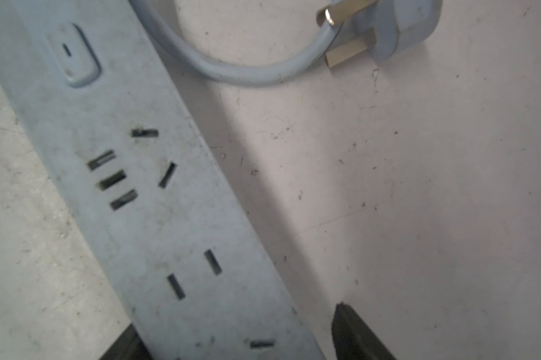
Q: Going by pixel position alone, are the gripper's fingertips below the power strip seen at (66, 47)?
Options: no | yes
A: yes
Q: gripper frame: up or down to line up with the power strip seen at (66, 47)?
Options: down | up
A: up
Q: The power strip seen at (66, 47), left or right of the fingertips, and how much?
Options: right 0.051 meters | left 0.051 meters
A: left 0.051 meters
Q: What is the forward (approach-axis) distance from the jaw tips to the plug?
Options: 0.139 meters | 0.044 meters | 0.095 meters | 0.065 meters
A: 0.044 meters
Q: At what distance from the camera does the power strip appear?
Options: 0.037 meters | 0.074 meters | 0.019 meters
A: 0.074 meters
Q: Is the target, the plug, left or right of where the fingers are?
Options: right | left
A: right
